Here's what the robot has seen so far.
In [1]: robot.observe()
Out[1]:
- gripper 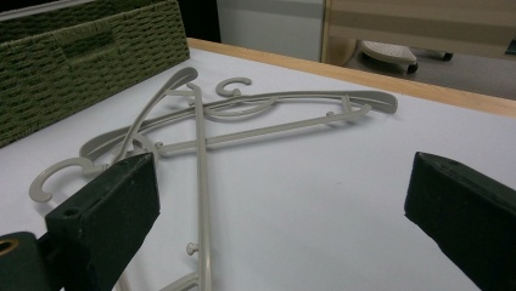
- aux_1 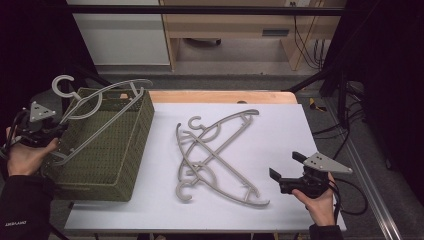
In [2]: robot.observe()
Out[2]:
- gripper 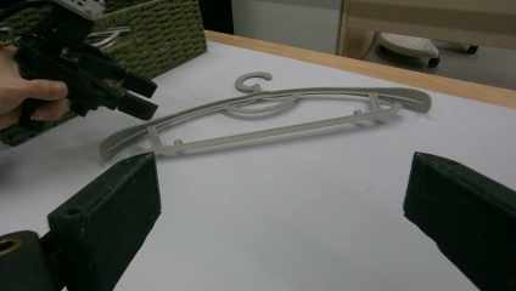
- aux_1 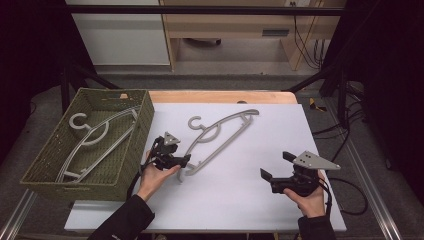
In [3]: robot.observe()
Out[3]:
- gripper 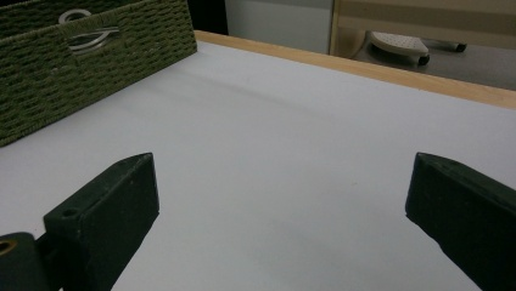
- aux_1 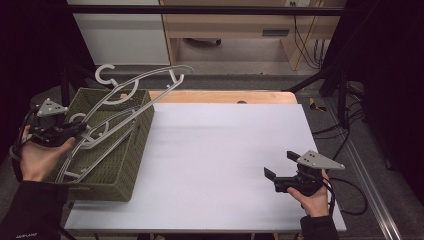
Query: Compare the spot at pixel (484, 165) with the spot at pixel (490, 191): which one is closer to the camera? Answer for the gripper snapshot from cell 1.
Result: the spot at pixel (490, 191)
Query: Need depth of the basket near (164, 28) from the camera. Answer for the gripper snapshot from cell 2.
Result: 47.0 centimeters
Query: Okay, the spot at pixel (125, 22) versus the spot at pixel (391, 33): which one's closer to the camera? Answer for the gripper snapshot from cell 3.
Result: the spot at pixel (125, 22)
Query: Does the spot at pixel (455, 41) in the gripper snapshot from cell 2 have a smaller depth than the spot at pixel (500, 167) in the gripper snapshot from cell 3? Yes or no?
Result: no
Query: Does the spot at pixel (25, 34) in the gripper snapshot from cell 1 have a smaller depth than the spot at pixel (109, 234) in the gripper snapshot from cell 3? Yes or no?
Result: no
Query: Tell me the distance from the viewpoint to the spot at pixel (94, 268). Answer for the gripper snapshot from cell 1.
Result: 6.1 centimeters
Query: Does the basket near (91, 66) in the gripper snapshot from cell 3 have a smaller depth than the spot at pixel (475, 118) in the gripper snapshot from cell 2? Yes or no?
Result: no
